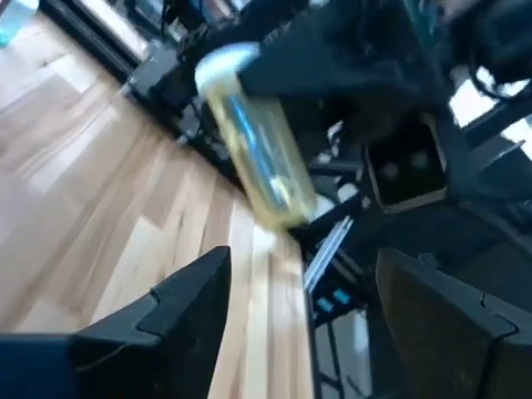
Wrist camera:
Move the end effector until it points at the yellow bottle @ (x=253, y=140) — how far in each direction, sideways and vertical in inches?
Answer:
The move is 0.8 inches left and 1.2 inches up.
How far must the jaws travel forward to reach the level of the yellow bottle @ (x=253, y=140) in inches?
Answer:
It's 1.7 inches.
